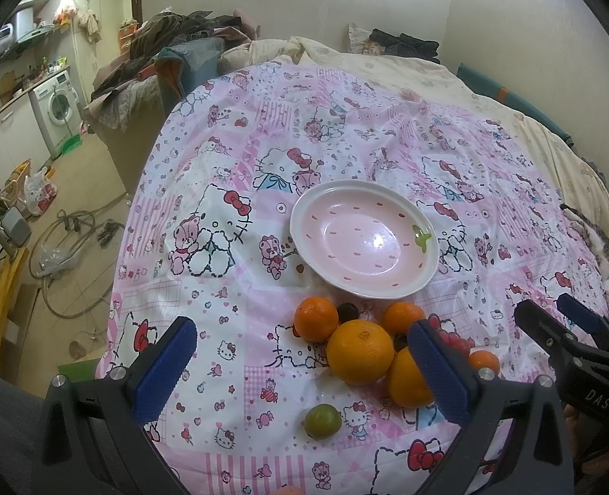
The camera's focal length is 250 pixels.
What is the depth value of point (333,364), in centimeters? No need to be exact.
About 20 centimeters from the camera.
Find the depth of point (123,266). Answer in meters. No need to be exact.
0.28 meters, roughly.
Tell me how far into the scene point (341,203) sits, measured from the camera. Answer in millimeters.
It's 362 millimeters away.
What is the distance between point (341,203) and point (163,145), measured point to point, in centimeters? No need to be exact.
approx 32 centimeters
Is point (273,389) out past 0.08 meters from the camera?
Yes.
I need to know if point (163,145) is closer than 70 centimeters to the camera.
Yes.
